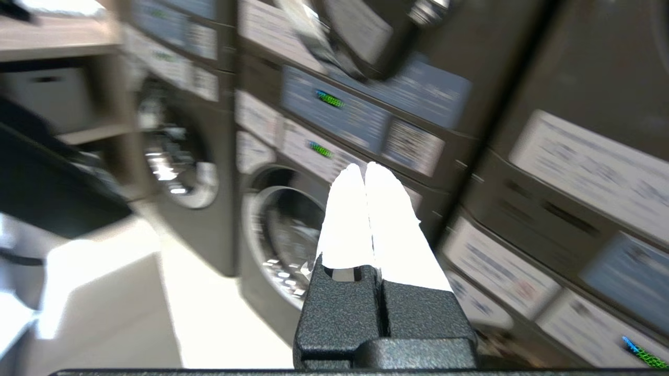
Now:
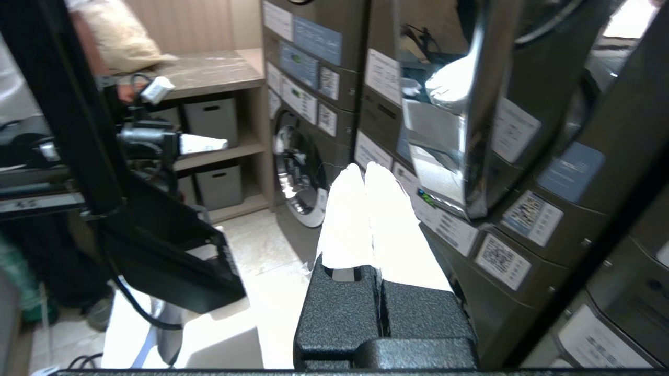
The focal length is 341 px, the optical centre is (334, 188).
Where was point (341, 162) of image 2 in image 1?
[225, 129]
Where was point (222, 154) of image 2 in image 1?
[70, 139]
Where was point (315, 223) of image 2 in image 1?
[202, 203]
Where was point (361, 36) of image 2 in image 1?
out of view
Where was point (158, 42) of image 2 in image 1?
out of view
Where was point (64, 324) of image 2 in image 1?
out of view
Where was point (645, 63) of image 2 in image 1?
out of view
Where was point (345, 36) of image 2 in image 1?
out of view
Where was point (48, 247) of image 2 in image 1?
out of view
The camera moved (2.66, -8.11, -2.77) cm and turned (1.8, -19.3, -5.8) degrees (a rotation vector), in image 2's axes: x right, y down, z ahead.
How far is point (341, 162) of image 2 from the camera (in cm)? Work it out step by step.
Match in image 1: (225, 129)
Lens distortion: small
With the camera's turn undone = (225, 129) rotated by (-1.8, 19.3, 5.8) degrees = (349, 138)
Disparity in y = 138 - 162 = -24 px
Pixels from centre = 138 - 188 = -50 px
Depth = (focal length · move down - pixels from centre · move ahead) / disparity = (341 · (-8.11) - (-50) · (-2.77)) / (-24) = (-2765.51 - 138.5) / (-24) = -2904.01 / (-24) = 121.0 cm
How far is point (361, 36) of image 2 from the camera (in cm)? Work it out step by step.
Match in image 1: out of view, so can't triangulate
Depth by eye ≈ 95.0 cm
